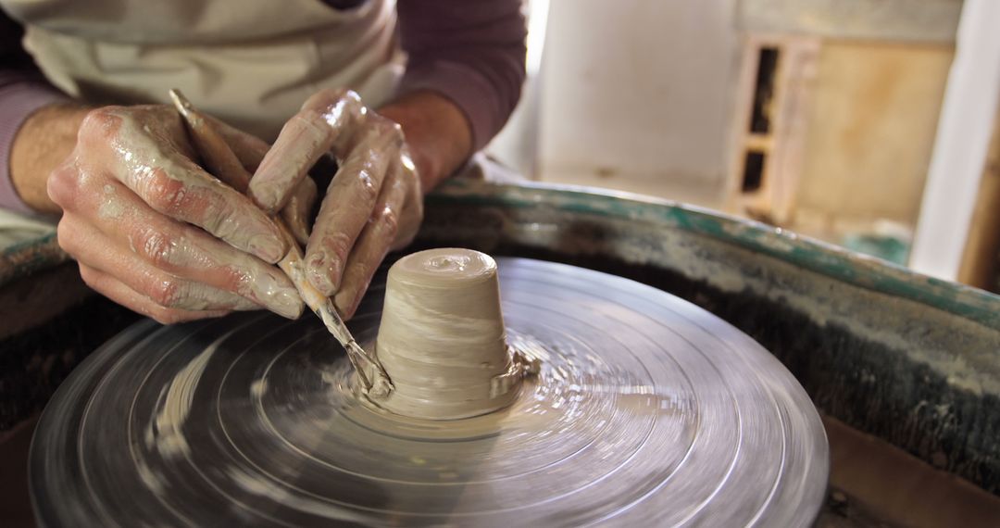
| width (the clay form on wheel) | 7.8cm. |
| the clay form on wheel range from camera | 50.2cm. |
